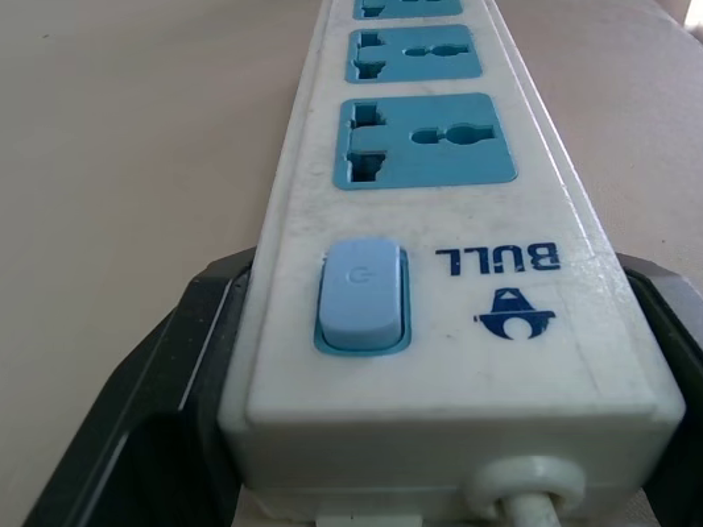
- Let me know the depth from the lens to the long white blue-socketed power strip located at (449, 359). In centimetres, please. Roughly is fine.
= 6
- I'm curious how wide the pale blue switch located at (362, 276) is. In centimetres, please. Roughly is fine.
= 1
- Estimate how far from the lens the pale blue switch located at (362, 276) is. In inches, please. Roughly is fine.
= 3
